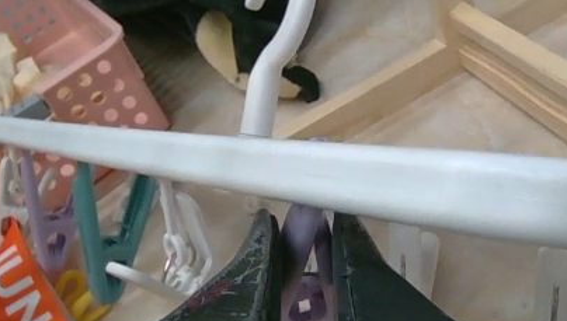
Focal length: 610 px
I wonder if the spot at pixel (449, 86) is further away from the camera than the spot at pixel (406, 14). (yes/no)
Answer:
no
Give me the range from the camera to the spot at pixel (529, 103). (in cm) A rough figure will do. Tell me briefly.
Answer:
Relative to the camera, the spot at pixel (529, 103) sits at a depth of 31 centimetres.
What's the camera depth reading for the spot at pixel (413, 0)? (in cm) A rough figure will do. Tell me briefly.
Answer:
The range from the camera to the spot at pixel (413, 0) is 45 centimetres.
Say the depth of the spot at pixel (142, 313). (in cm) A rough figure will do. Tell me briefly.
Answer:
Looking through the camera, the spot at pixel (142, 313) is about 33 centimetres away.
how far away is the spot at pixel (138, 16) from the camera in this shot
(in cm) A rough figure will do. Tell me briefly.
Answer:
From the lens, the spot at pixel (138, 16) is about 45 centimetres away.
